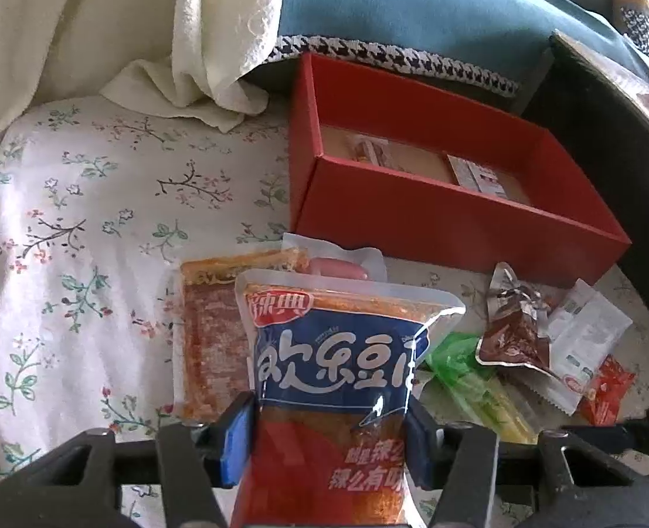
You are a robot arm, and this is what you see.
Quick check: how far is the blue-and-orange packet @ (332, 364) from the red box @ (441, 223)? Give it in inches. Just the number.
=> 7.2
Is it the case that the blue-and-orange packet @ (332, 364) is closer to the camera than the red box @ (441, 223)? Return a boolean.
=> true
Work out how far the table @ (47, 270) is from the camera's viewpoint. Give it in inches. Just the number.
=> 8.9
